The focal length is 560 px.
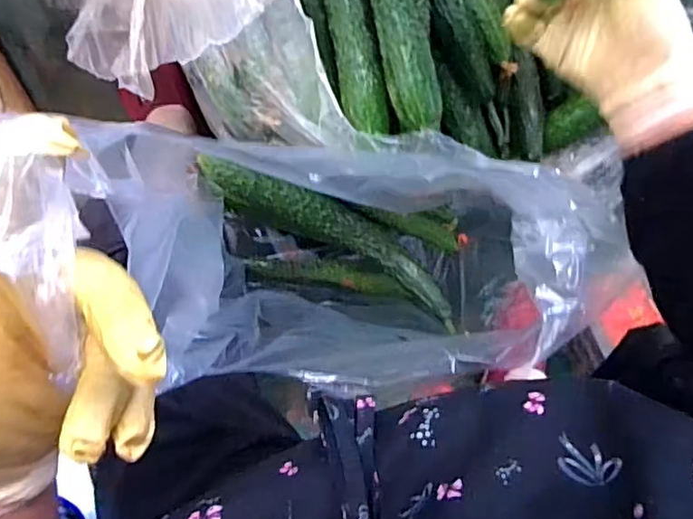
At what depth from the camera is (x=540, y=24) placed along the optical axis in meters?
0.416

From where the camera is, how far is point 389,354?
1.302ft

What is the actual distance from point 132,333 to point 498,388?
18.0 cm

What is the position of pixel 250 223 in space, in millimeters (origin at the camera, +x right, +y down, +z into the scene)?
(-109, -40, 642)

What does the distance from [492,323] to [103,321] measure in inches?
15.67

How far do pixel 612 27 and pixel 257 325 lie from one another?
1.038 ft

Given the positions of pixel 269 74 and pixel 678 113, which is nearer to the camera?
pixel 678 113

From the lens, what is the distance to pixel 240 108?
1.723ft

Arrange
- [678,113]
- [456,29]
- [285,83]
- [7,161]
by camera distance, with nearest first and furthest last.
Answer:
[7,161], [678,113], [285,83], [456,29]

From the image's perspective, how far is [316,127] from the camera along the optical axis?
490 mm

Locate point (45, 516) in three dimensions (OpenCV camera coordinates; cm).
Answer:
(-14.9, 12.8, 27.6)

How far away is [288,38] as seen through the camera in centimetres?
47.5

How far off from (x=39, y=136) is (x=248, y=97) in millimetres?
347

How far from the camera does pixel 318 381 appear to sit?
1.083 ft

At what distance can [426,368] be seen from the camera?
0.374 m

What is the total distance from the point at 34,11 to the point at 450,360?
0.724 meters

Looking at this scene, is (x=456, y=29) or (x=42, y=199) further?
(x=456, y=29)

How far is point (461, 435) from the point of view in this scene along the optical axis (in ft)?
0.898

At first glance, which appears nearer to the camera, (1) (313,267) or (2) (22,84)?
(1) (313,267)

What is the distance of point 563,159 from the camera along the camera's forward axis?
59.7cm

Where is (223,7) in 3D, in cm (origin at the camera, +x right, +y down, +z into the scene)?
(-9.7, -19.8, 45.0)

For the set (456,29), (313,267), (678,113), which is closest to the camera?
(678,113)

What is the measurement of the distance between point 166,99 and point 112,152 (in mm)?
428
